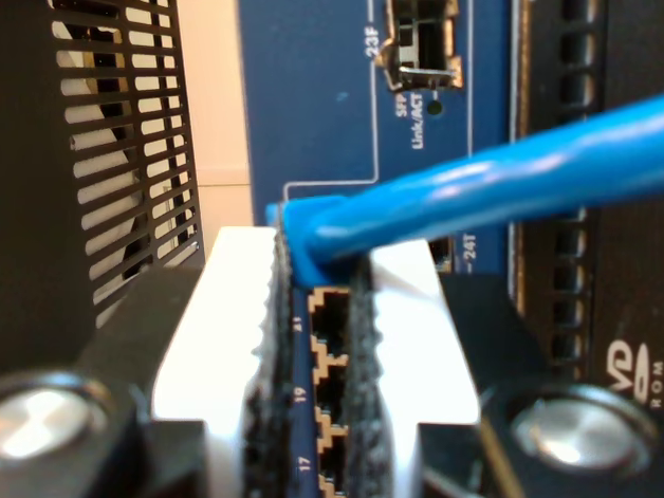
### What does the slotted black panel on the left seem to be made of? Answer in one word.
Metal

### Which is nearer to the camera, would you say: the spot at x=201, y=425 or the spot at x=496, y=61? Answer in JSON.
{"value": "spot at x=201, y=425"}

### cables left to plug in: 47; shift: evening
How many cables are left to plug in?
There are 47 cables left to plug in.

### Are the camera and the blue switch at x=311, y=88 less than 0.08 m apart? Answer in JSON.
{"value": false}

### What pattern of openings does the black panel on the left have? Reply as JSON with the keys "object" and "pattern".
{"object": "black panel", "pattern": "rows of rounded slots"}

### Need to know if the spot at x=482, y=48 is further from the camera than the spot at x=145, y=346. Answer in JSON.
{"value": true}

### Need depth of the spot at x=323, y=441 from the camera. (in m) Answer in JSON.
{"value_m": 0.132}

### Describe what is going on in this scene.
A gripper with black and white fingers is holding the end of a blue cable against a blue panel with a column of ports. A black slotted panel stands on the left, and black equipment with a DVD logo is on the right.

